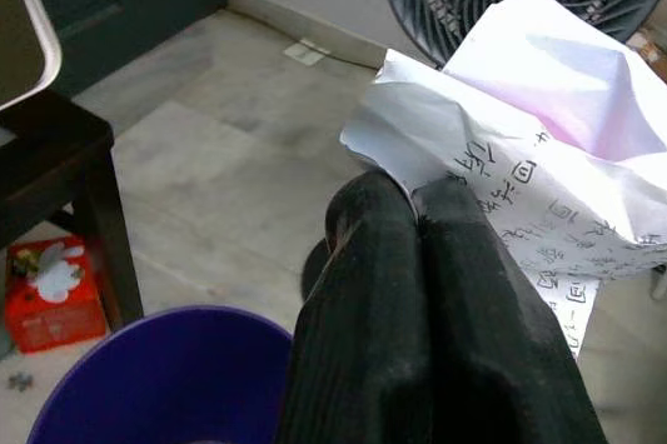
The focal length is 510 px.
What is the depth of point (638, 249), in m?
0.094
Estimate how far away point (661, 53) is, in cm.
90.1
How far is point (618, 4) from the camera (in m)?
0.436
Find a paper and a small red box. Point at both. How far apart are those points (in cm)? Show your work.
Paper: pixel (597, 179), depth ≈ 9.1 cm
Small red box: pixel (53, 302), depth ≈ 71.0 cm
Offset in the image plane ≈ 50.7 cm
Depth offset = 71.0 − 9.1 = 61.9 cm
Straight-line distance = √(offset in the image plane² + depth offset²) = √(50.7² + 61.9²) = 80.0 cm
